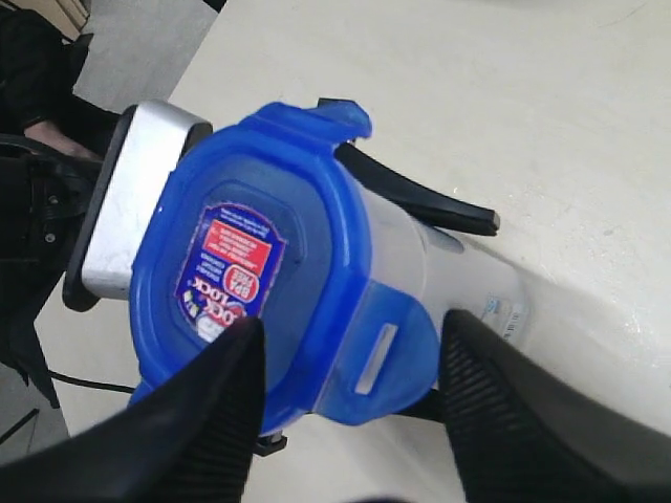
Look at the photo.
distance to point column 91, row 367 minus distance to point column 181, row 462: 457 mm
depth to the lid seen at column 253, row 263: 144 mm
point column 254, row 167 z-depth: 153 mm
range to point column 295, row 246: 138 mm
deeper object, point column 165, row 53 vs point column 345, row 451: point column 165, row 53
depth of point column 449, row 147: 335 mm
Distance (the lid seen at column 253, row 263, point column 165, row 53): 2245 mm
